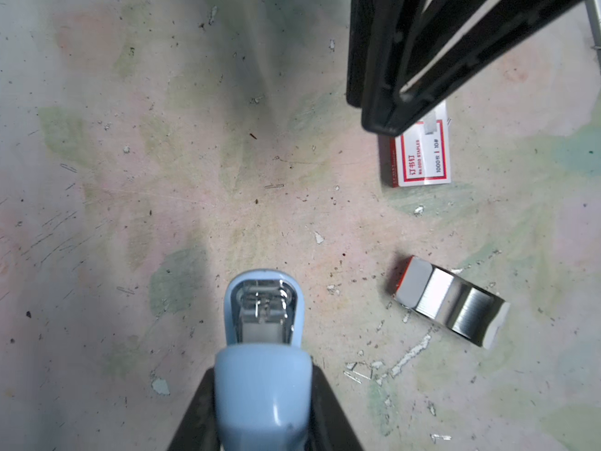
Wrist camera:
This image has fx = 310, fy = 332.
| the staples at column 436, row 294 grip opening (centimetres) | 3 |
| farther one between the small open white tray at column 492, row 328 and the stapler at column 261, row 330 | small open white tray |
